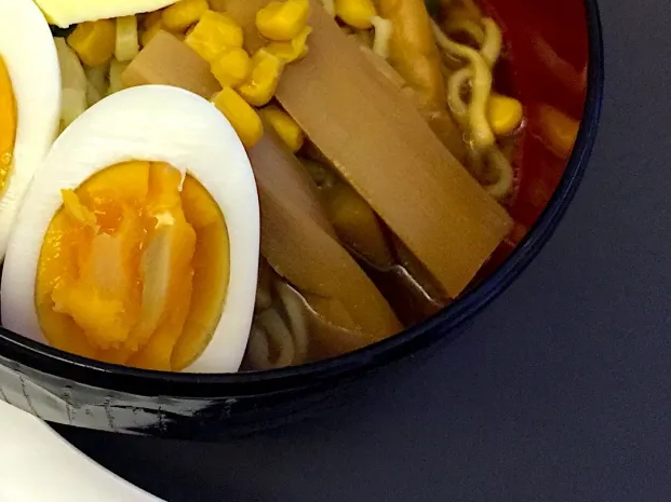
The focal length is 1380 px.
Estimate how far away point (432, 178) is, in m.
0.25
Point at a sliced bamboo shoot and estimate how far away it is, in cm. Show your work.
Location: (282, 205)
Opposite edges: (152, 39), (384, 337)
Size in the image = sqrt((384 - 152)**2 + (337 - 39)**2) = 378 px
Real size ~ 6.8 cm
Depth = focal length * real size / size in the image = 1380 * 6.8 / 378 = 24.8 cm
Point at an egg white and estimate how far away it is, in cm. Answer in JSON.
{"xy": [31, 99], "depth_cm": 24.9}
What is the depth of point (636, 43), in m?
0.30
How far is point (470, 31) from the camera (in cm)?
29.2
